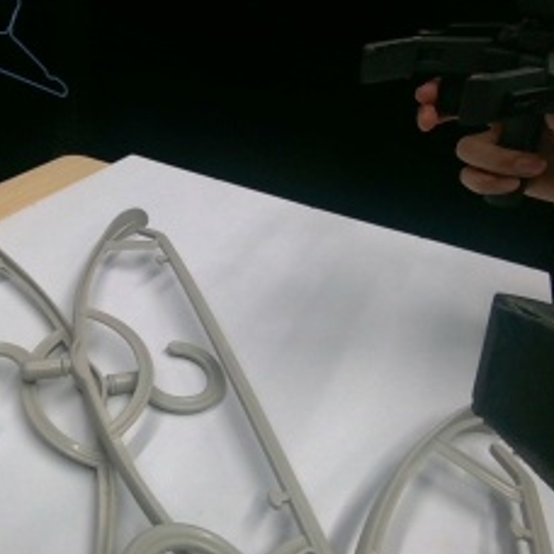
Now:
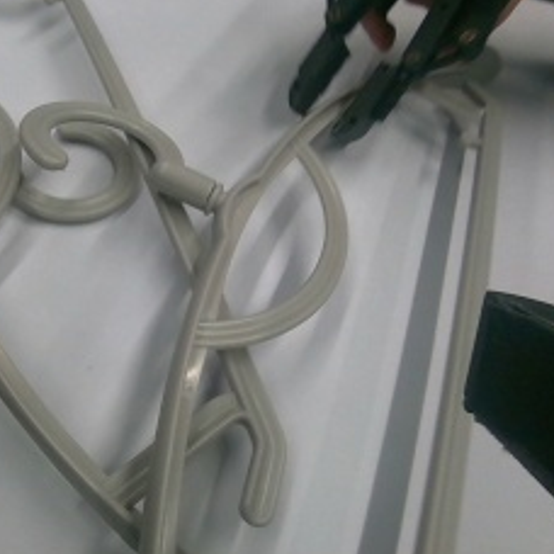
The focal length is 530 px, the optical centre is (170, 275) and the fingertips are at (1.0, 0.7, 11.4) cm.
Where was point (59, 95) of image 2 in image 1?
[166, 323]
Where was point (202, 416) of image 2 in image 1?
[280, 552]
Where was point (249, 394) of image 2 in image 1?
[313, 536]
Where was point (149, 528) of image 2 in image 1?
out of view
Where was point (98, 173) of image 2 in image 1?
[198, 379]
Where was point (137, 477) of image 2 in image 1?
out of view
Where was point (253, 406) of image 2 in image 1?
[316, 545]
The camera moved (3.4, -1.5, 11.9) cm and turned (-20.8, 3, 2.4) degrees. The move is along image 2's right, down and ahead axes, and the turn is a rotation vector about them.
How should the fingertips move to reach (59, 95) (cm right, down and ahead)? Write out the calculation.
Match in image 1: (166, 323)
Lens distortion: small
Without the rotation = (166, 323) rotated by (20.8, -3, -2.4) degrees = (135, 127)
Disparity in x = 135 - 59 = 76 px
Pixels from centre = 135 - 170 = -35 px
Depth = (focal length * move right - pixels from centre * move ahead) / disparity = (530 * 3.4 - (-35) * 11.9) / 76 = (1802 - (-416.5)) / 76 = 2218.5 / 76 = 29.2 cm
Right of the camera = (x - centre x) * depth / focal length = (59 - 170) * 29.2 / 530 = -6.1 cm
Down from the camera = (y - centre y) * depth / focal length = (95 - 275) * 29.2 / 530 = -9.9 cm
From the fingertips = (right, down, depth) - fingertips = (-6.1, -9.9, 29.2) - (1.0, 0.7, 11.4) = (-7.1, -10.6, 17.8) cm
Would the fingertips close on that exact spot? no
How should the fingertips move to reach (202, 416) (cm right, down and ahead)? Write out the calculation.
Match in image 1: (280, 552)
Lens distortion: small
Without the rotation = (280, 552) rotated by (20.8, -3, -2.4) degrees = (247, 333)
Disparity in y = 333 - 416 = -83 px
Pixels from centre = 333 - 275 = 58 px
Depth = (focal length * move down - pixels from centre * move ahead) / disparity = (530 * (-1.5) - 58 * 11.9) / (-83) = (-795 - 690.2) / (-83) = -1485.2 / (-83) = 17.9 cm
Right of the camera = (x - centre x) * depth / focal length = (202 - 170) * 17.9 / 530 = 1.1 cm
Down from the camera = (y - centre y) * depth / focal length = (416 - 275) * 17.9 / 530 = 4.8 cm
From the fingertips = (right, down, depth) - fingertips = (1.1, 4.8, 17.9) - (1.0, 0.7, 11.4) = (0.1, 4.1, 6.5) cm
Would the fingertips close on that exact spot? no
